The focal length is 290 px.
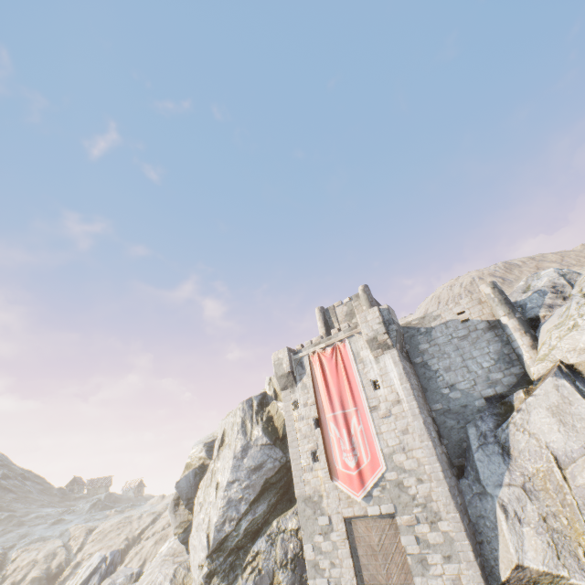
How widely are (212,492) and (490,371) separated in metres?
21.6

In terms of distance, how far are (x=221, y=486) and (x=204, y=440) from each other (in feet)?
35.3

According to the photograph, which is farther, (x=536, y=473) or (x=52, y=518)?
(x=52, y=518)

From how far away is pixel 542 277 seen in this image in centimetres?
1888

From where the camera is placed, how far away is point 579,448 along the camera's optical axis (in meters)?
11.8

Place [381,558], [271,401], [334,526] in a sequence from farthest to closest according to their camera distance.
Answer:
[271,401] > [334,526] > [381,558]

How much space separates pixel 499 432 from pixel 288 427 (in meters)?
12.3

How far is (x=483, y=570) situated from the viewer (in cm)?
1274

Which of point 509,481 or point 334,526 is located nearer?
point 509,481

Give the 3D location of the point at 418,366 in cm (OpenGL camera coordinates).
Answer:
(841, -493, -1958)

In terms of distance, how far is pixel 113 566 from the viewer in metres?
30.6

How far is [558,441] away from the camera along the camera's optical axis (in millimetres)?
12602

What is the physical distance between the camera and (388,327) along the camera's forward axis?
18641 millimetres

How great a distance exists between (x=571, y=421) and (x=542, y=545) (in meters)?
4.94

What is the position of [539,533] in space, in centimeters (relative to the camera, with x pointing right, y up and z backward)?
(987, -962, -1168)

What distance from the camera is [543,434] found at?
1322 centimetres

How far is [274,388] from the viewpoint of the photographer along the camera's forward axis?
27.4 m

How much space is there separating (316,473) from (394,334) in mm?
9845

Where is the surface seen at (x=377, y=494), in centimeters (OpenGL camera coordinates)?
(453, -1084, -1566)

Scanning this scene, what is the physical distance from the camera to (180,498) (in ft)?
96.2

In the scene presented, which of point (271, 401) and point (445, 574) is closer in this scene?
point (445, 574)

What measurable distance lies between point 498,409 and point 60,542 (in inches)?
2652

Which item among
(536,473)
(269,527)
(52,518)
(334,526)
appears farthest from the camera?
(52,518)
